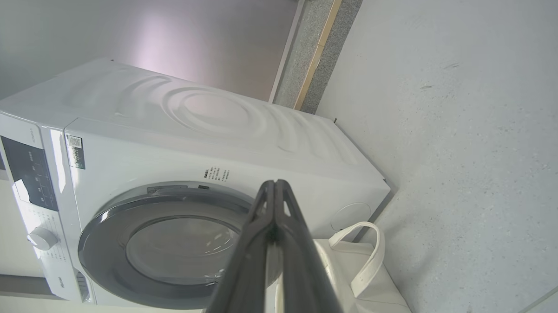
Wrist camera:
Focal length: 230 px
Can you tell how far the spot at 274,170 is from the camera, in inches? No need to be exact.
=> 19 inches, roughly.
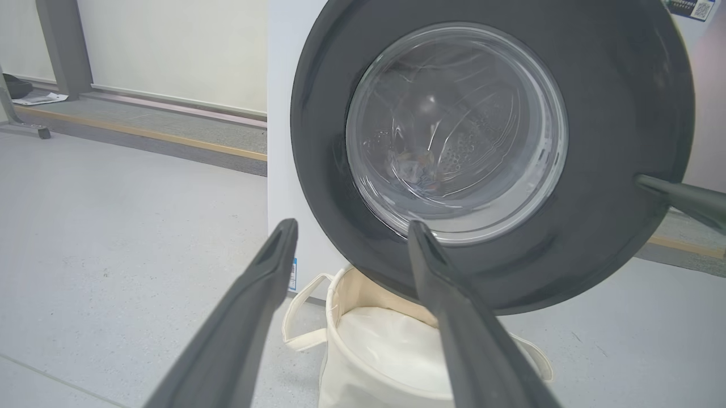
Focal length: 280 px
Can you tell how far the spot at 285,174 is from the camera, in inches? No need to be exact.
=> 19 inches, roughly.
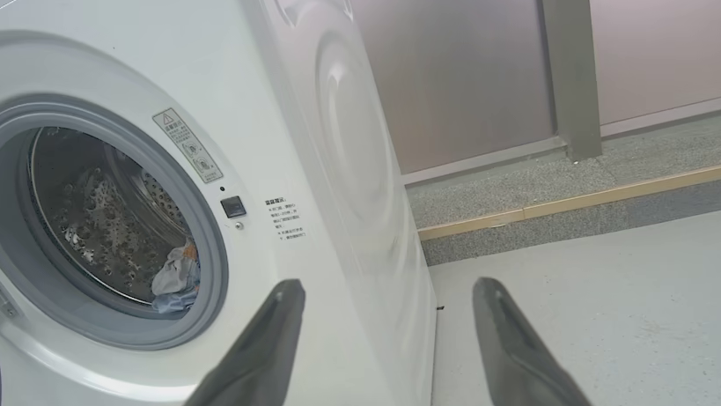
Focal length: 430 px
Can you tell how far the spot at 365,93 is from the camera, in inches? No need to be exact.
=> 27 inches, roughly.
